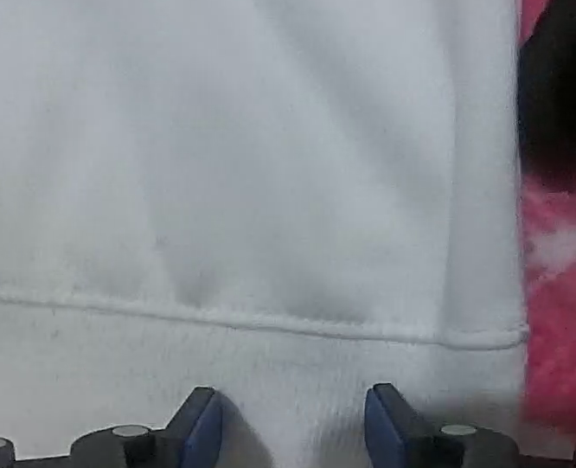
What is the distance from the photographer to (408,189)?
134 millimetres

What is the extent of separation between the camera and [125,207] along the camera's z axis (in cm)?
14.3

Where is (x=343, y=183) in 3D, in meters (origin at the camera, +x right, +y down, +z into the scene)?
(0.012, -0.011, 0.136)

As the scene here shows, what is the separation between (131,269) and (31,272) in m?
0.026

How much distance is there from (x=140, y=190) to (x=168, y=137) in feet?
0.044

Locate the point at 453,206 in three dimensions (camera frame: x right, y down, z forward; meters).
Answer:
(0.034, -0.006, 0.132)

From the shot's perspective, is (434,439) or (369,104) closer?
(434,439)

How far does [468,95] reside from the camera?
13.4 cm

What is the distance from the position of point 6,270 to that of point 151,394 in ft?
0.158

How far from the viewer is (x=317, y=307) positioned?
0.438 feet

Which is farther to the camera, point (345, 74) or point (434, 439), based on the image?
point (345, 74)

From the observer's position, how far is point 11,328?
0.471 ft

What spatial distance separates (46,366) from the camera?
0.461 ft

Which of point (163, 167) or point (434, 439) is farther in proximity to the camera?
point (163, 167)

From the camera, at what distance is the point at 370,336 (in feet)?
0.429

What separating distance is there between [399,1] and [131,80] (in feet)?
0.215

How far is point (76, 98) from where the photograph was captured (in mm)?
152

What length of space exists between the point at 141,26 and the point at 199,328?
75 mm

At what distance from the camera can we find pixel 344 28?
0.143 m

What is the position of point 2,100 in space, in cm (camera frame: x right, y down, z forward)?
(-7.5, -3.6, 15.7)
